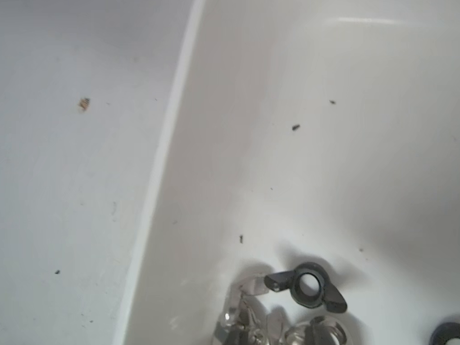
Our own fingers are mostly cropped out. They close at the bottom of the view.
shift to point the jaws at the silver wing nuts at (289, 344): right 1.8 cm and down 5.6 cm
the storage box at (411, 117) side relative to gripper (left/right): right
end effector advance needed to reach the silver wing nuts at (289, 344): 3.5 cm
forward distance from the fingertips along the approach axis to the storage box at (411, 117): 7.2 cm
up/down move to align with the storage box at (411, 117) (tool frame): up 4.2 cm
